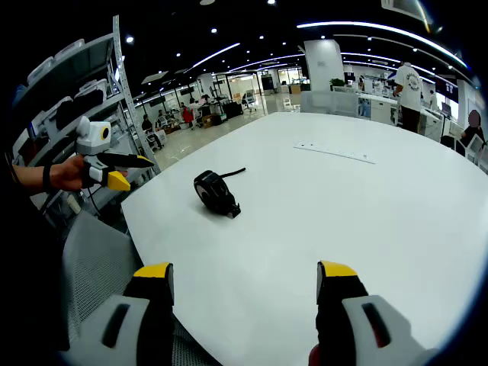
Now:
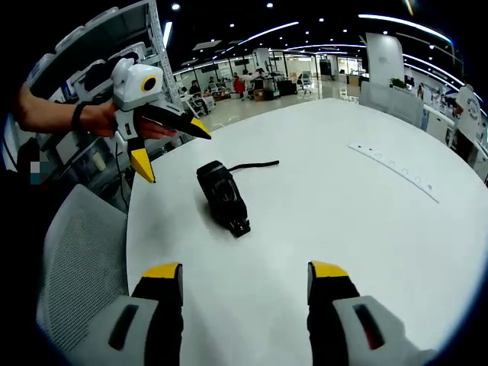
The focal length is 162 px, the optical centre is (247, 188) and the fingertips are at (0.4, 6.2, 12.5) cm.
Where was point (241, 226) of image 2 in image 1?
[234, 209]
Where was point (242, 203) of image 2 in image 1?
[232, 196]
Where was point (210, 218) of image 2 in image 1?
[207, 213]
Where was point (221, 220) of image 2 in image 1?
[219, 209]
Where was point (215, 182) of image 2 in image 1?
[211, 182]
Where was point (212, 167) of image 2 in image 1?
[206, 174]
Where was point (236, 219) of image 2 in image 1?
[229, 207]
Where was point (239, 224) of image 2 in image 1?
[232, 209]
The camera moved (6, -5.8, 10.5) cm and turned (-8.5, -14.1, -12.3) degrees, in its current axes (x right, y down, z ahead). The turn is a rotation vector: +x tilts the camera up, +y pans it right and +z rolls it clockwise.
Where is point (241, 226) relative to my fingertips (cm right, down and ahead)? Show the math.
In image 1: (234, 209)
Lens distortion: small
Corrected for the turn = (234, 209) rotated by (8.5, 14.1, 12.3) degrees = (272, 186)
Parallax in y = 186 − 226 = -40 px
Pixels from centre = 186 − 188 = -2 px
Depth = (focal length × move down − pixels from centre × move ahead) / parallax = (162 × (-5.8) − (-2) × 10.5) / (-40) = (-939.6 − (-21)) / (-40) = -918.6 / (-40) = 23.0 cm
Right of the camera ≈ -0.8 cm
Down from the camera ≈ 5.6 cm
Offset = (right, down, depth) − fingertips = (-0.8, 5.6, 23.0) − (0.4, 6.2, 12.5) = (-1.2, -0.6, 10.5) cm
Between the fingers? no
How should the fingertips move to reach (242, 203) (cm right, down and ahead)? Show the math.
In image 1: (232, 196)
Lens distortion: small
Corrected for the turn = (232, 196) rotated by (8.5, 14.1, 12.3) degrees = (273, 173)
Parallax in x = 273 − 242 = 31 px
Pixels from centre = 273 − 247 = 26 px
Depth = (focal length × move right − pixels from centre × move ahead) / parallax = (162 × 6 − 26 × 10.5) / 31 = (972 − 273) / 31 = 699 / 31 = 22.5 cm
Right of the camera ≈ -0.6 cm
Down from the camera ≈ 2.2 cm
Offset = (right, down, depth) − fingertips = (-0.6, 2.2, 22.5) − (0.4, 6.2, 12.5) = (-1.0, -4.0, 10.0) cm
Between the fingers? no
